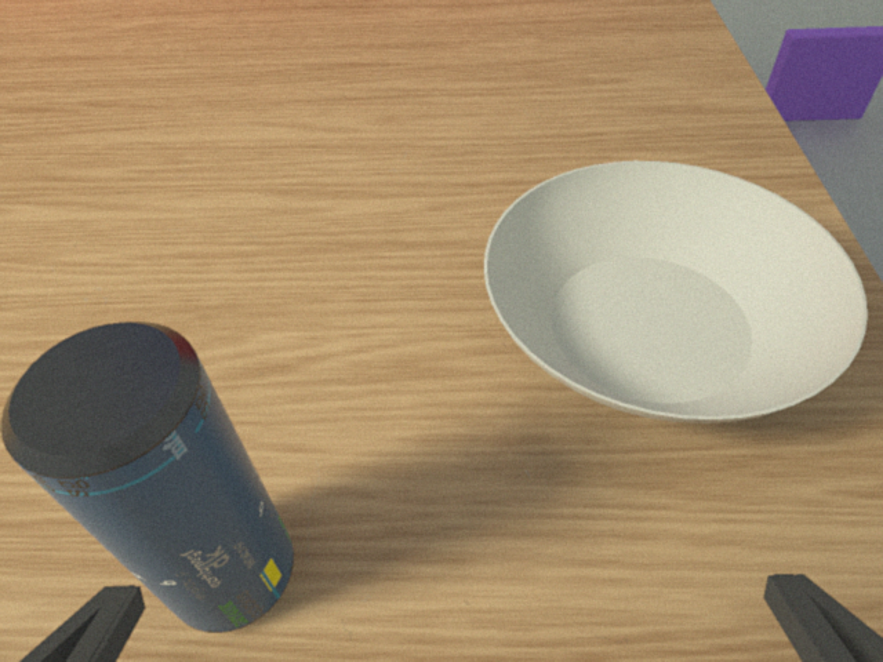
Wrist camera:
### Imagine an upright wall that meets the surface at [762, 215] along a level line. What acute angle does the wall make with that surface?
34 degrees

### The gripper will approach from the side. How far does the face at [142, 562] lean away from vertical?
0 degrees

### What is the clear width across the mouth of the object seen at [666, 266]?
17.6 cm

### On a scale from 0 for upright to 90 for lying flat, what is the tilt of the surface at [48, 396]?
90 degrees

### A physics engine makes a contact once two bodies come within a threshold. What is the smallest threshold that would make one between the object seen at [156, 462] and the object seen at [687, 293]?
12.3 cm

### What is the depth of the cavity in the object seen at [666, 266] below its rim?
4.2 cm

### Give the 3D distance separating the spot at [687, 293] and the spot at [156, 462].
29.3 cm

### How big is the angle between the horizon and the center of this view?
49 degrees

